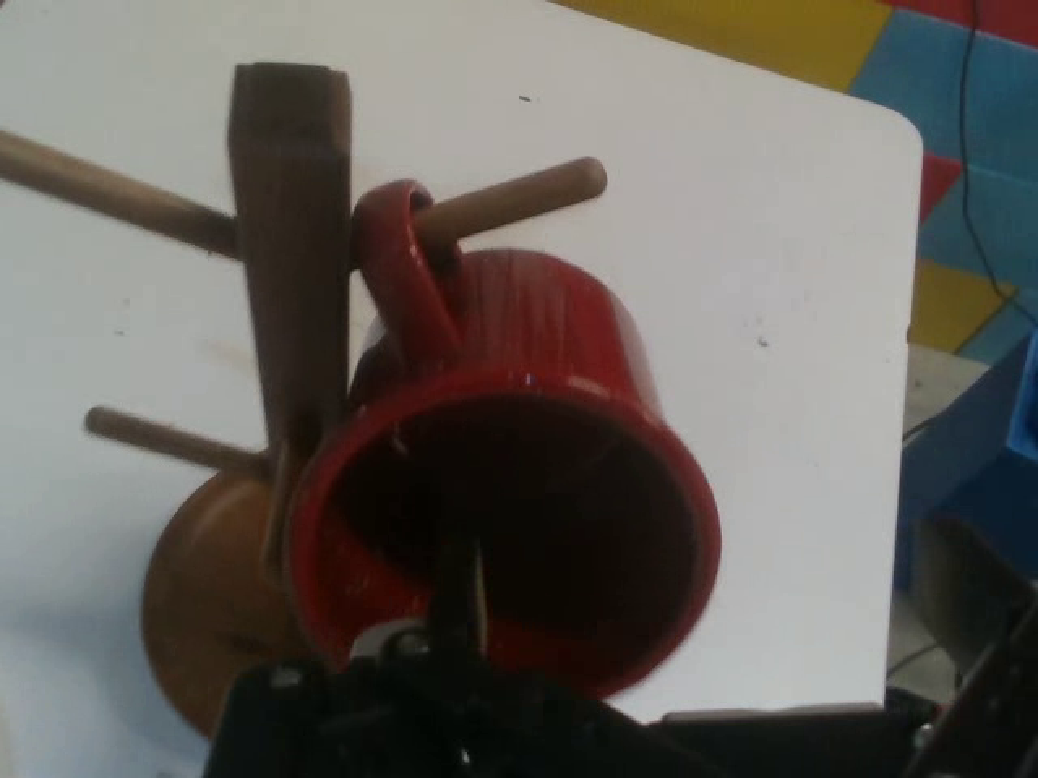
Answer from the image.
- Estimate the actual length of the wooden peg.
- around 0.045 meters
- how far the red mug near (536, 487) from the wooden peg near (511, 198)
- I'd say 0.118 meters.
